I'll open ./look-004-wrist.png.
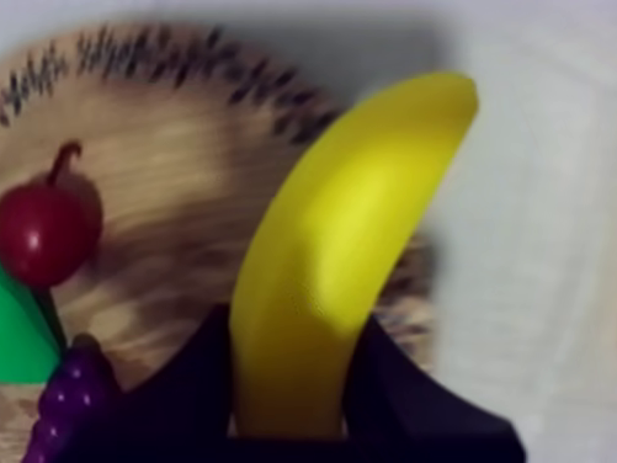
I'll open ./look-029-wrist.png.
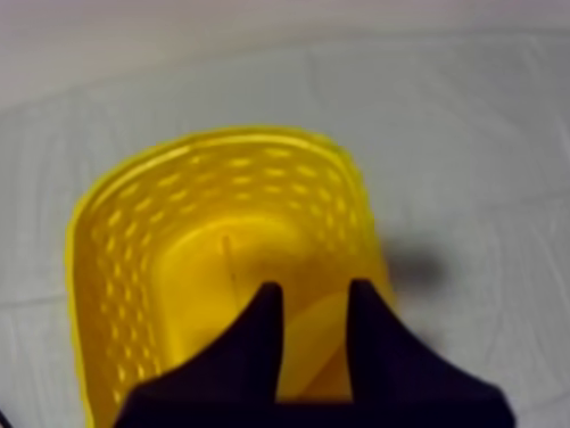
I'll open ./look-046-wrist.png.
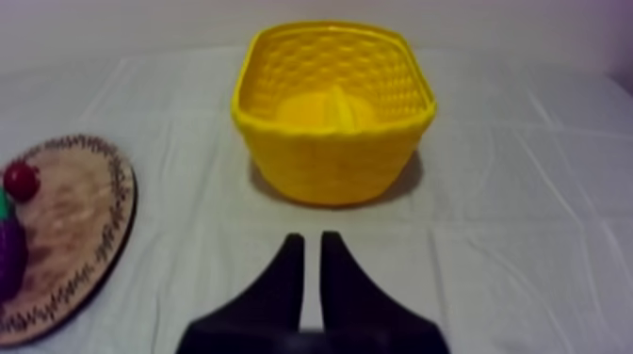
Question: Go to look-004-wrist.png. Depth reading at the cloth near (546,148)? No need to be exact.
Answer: 214 millimeters

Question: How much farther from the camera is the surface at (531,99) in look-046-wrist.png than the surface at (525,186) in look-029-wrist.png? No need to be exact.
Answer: 160 millimeters

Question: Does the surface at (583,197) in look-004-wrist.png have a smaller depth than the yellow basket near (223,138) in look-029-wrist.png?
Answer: Yes

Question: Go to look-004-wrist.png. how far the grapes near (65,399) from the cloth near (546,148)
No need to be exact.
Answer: 259 millimeters

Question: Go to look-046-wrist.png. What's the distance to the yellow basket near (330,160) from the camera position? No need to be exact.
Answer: 299 millimeters

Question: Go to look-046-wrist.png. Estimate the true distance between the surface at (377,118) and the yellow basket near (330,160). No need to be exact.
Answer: 171 millimeters

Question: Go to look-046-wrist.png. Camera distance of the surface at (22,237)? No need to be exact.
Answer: 304 millimeters

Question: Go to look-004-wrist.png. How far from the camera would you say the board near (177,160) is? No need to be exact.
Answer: 204 millimeters

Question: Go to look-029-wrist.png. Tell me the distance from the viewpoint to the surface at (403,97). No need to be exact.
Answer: 386 millimeters

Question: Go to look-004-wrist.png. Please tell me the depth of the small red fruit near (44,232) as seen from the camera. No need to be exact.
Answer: 168 millimeters

